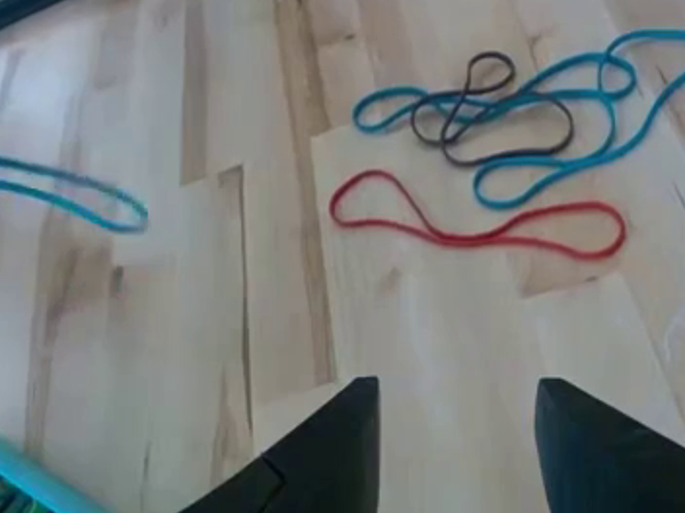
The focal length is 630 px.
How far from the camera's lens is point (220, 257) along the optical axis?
1.145ft

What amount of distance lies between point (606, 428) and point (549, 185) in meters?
0.227

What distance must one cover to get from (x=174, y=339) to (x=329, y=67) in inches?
7.46

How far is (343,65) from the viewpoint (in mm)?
393

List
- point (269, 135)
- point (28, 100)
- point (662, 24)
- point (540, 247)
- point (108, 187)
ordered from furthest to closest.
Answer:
point (28, 100)
point (108, 187)
point (269, 135)
point (662, 24)
point (540, 247)

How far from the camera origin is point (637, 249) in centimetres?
25.6

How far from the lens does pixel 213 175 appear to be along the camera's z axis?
1.266 ft

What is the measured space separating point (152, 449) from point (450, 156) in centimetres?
20.4

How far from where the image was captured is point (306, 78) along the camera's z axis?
400 millimetres

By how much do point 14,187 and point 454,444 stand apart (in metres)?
0.362

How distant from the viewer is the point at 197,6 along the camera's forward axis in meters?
0.494

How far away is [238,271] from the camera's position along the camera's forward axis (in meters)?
0.339

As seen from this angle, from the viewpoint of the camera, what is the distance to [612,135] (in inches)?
11.46

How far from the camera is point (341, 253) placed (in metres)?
0.318

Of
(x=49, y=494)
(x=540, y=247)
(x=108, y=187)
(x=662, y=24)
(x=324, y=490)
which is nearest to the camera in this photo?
(x=324, y=490)

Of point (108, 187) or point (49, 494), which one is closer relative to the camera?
point (49, 494)

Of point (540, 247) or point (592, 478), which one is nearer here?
point (592, 478)

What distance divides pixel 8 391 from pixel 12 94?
27.7 centimetres

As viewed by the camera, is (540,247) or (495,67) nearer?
(540,247)

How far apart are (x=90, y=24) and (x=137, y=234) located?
9.79 inches

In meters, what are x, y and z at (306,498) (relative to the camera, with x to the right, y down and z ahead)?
(-0.004, 0.025, 0.064)

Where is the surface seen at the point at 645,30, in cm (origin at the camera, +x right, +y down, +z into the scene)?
(15.6, -11.7, 31.6)

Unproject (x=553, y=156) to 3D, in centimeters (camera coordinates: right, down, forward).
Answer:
(10.2, -4.8, 29.8)
